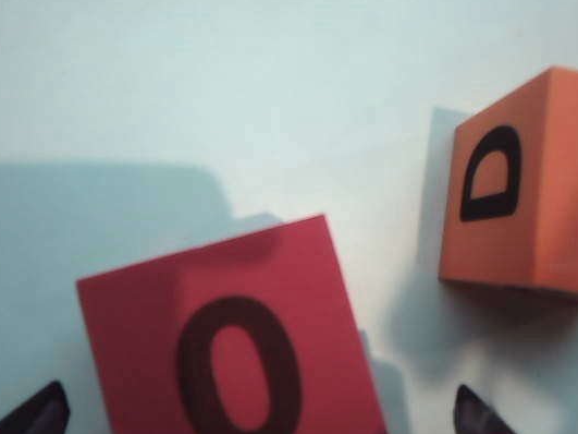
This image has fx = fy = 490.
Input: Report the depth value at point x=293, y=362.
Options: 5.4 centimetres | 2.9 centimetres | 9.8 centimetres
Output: 9.8 centimetres
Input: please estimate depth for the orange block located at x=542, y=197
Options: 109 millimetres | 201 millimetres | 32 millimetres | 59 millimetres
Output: 109 millimetres
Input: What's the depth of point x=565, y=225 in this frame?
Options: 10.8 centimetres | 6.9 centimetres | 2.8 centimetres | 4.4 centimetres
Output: 10.8 centimetres
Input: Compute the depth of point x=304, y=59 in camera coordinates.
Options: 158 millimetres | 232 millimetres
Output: 158 millimetres
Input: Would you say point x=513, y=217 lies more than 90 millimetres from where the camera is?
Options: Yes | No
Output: Yes
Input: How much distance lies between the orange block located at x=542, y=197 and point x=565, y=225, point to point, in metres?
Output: 0.008 metres
